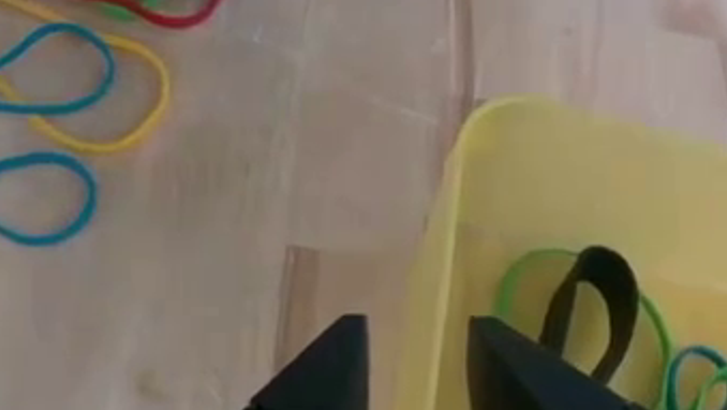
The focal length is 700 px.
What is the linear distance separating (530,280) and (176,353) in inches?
4.39

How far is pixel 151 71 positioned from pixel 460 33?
0.365 ft

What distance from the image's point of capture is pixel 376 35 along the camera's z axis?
0.254 m

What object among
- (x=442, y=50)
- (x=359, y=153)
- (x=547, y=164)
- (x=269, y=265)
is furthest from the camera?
(x=442, y=50)

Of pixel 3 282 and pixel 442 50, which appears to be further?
pixel 442 50

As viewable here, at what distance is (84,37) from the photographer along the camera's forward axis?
0.761 feet

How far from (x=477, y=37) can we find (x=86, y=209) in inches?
5.88

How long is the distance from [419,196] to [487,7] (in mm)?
86

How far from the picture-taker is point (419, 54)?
10.00 inches

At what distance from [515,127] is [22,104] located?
149mm

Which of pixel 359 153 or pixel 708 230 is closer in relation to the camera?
pixel 708 230

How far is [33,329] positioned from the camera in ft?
0.632

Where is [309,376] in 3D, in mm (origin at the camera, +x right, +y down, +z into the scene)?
(-6, 20, 82)

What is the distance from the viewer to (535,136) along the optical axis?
181 mm

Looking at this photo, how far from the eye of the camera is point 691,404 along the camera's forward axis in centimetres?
21.3

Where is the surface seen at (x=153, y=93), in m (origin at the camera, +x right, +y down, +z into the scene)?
(-0.068, -0.036, 0.229)

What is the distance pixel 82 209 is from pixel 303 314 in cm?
7.3

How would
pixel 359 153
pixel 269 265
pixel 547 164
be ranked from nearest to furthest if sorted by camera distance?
1. pixel 547 164
2. pixel 269 265
3. pixel 359 153

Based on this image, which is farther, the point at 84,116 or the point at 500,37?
the point at 500,37

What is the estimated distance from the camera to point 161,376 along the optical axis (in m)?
0.194

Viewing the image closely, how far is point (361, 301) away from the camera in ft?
0.697

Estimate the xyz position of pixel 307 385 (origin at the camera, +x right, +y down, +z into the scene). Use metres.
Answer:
(-0.006, 0.021, 0.080)

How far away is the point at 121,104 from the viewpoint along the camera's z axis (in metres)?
0.225
